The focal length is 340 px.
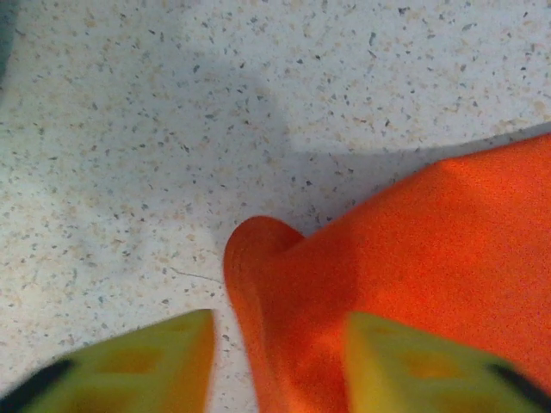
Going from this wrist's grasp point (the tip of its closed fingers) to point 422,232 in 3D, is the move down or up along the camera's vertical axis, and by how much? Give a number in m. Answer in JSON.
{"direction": "up", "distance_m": 0.023}

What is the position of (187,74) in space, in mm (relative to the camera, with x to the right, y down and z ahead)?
(-44, -66, 168)

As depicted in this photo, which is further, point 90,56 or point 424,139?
point 90,56

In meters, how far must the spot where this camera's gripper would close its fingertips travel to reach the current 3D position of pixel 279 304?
0.048

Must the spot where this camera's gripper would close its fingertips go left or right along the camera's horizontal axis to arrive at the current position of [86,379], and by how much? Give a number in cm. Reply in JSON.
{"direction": "left", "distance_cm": 3.5}

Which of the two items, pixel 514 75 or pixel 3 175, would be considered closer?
pixel 514 75

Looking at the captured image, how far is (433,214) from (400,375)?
0.094 metres

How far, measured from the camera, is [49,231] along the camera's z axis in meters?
0.180

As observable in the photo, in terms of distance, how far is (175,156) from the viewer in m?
0.169

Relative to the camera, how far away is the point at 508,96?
0.147 meters

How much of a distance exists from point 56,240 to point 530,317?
22.8cm

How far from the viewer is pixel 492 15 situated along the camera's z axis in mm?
148

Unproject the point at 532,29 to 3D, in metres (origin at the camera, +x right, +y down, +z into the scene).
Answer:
(0.113, -0.077, 0.146)

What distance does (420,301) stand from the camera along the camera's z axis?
13.9 centimetres

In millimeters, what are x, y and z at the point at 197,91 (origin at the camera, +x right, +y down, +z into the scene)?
(-39, -57, 167)

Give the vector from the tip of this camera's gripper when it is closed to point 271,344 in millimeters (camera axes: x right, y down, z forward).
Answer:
(-3, 24, 46)

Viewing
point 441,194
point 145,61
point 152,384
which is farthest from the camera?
point 145,61

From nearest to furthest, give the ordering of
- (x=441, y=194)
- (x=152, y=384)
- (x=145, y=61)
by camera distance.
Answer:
(x=152, y=384) < (x=441, y=194) < (x=145, y=61)

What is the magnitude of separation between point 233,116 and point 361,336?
0.123 meters

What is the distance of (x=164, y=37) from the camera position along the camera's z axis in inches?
6.69

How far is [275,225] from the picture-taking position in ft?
0.527

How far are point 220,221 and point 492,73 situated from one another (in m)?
0.142

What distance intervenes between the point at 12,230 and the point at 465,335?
0.231 m

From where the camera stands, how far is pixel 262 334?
0.143 meters

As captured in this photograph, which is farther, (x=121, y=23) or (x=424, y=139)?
(x=121, y=23)

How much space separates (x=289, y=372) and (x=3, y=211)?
176mm

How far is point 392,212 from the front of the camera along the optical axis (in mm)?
142
